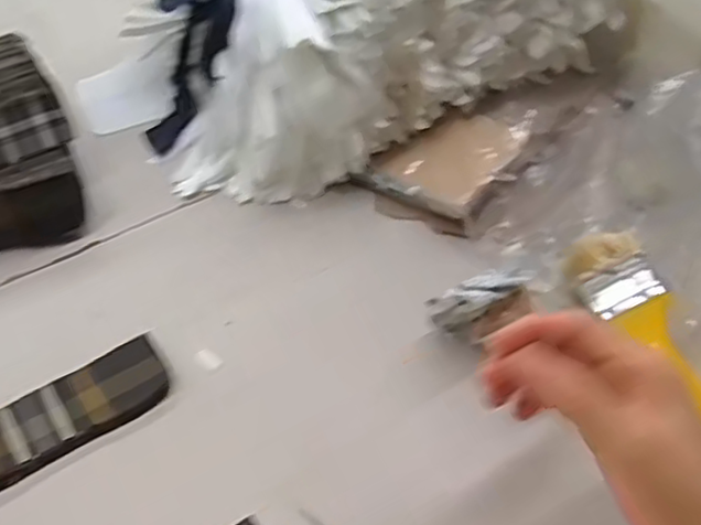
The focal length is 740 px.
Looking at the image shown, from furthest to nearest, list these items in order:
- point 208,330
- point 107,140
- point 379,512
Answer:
point 107,140, point 208,330, point 379,512

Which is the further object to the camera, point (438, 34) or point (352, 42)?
point (438, 34)

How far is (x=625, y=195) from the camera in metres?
0.583

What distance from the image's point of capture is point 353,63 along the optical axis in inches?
20.03

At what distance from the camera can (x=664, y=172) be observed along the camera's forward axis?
57.3cm

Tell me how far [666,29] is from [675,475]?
0.399 meters

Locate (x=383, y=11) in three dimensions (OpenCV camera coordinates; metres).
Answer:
(0.021, -0.172, 0.509)

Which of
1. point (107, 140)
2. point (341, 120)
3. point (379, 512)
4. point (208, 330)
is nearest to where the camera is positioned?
point (379, 512)

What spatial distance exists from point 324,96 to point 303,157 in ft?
0.167

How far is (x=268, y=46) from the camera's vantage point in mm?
514

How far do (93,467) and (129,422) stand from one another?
1.28 inches

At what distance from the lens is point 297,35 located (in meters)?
0.503

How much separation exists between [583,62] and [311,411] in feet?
1.252

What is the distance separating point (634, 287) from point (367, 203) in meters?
0.191

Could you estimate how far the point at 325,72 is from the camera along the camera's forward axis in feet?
1.685

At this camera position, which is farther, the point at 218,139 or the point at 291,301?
the point at 218,139

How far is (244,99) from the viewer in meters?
0.538

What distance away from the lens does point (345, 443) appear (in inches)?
17.33

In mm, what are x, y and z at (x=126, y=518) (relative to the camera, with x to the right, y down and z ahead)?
(-128, 146, 412)

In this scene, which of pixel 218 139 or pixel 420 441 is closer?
pixel 420 441

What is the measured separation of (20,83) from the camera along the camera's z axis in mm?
520

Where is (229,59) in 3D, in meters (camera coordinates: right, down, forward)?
(-0.090, -0.151, 0.537)

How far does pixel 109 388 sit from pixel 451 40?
0.353 meters
